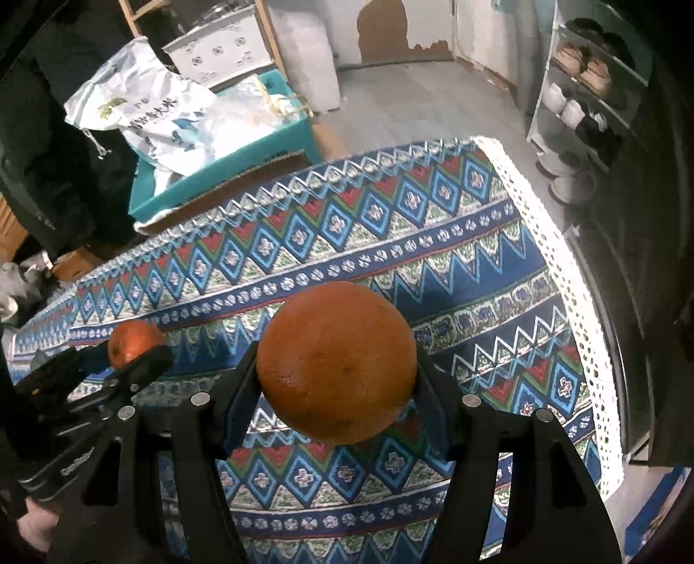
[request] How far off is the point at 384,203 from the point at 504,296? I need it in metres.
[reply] Around 0.135 m.
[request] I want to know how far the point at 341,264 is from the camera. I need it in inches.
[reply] It's 9.1 in away.
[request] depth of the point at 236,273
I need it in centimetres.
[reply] The point at 236,273 sits about 24.6 cm away.
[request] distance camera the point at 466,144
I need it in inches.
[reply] It's about 8.9 in away.
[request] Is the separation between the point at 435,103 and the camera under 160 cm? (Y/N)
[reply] Y
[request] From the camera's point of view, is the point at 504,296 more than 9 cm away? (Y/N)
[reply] Y
